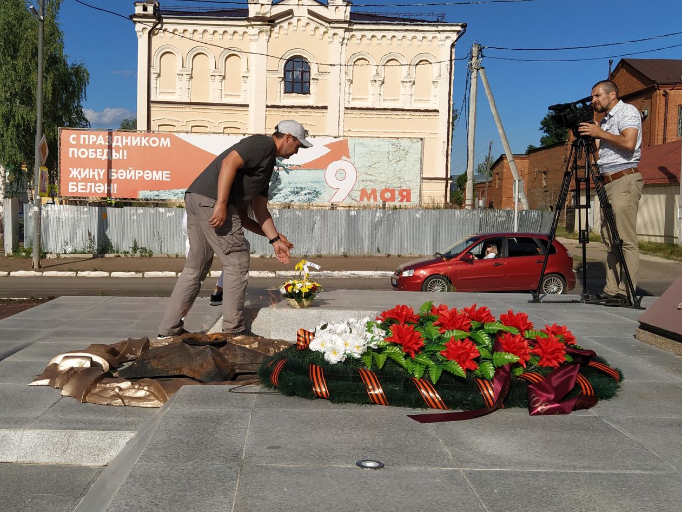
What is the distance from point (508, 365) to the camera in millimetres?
3923

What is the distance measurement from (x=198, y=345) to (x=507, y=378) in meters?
2.16

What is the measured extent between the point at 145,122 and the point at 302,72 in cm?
871

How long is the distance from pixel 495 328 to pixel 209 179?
262 cm

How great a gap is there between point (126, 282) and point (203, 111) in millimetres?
19385

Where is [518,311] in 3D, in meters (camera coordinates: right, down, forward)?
(1.69, 0.53, 6.74)

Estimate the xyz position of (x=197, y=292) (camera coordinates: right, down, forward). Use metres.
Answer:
(-1.19, 0.30, 5.52)

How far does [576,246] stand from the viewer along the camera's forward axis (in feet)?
101

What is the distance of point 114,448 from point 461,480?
1881 millimetres

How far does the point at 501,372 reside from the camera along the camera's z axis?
3.85m

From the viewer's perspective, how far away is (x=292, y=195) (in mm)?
26026

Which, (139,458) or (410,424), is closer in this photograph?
(139,458)

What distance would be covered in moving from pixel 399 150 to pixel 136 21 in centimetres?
1641

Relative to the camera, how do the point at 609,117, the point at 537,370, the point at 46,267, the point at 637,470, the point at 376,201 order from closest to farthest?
the point at 637,470, the point at 537,370, the point at 609,117, the point at 46,267, the point at 376,201

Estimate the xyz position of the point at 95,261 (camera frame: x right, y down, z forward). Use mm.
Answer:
(-8377, 177, 22432)

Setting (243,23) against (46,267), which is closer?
(46,267)

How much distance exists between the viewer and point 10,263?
20.9m

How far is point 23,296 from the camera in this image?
45.2ft

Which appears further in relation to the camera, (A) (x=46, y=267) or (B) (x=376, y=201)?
(B) (x=376, y=201)

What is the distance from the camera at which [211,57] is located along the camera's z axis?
3459 centimetres

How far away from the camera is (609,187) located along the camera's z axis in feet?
24.5

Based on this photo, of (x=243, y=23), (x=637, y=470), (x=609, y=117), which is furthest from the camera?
(x=243, y=23)

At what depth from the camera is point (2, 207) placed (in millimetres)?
24118
